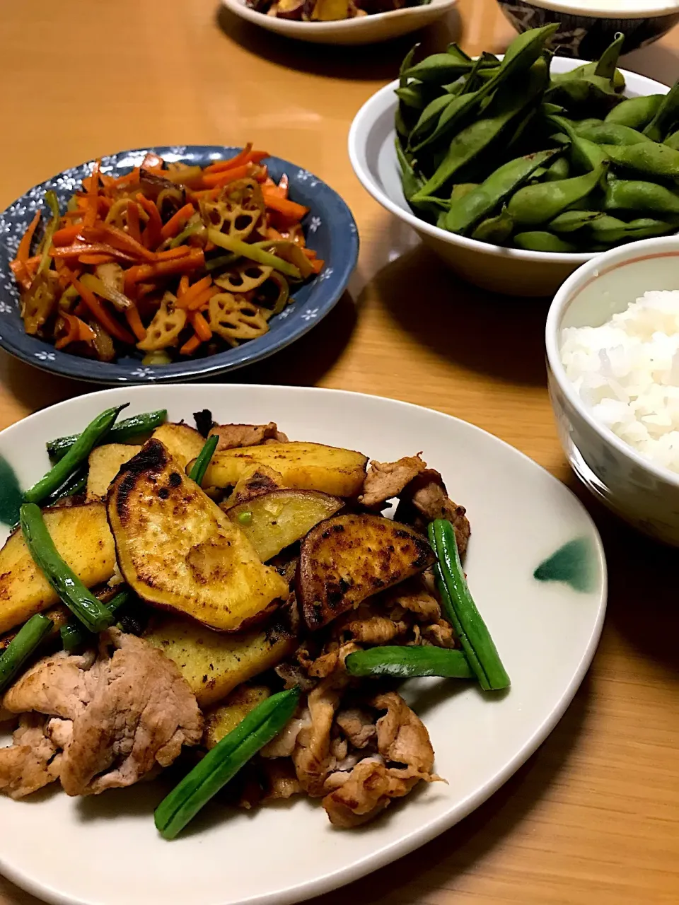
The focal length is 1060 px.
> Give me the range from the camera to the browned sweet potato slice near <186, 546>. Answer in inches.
About 14.5 inches from the camera.
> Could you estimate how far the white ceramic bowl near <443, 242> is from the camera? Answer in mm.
Maybe 486 millimetres.
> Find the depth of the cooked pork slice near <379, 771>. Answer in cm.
33.4 centimetres from the camera.
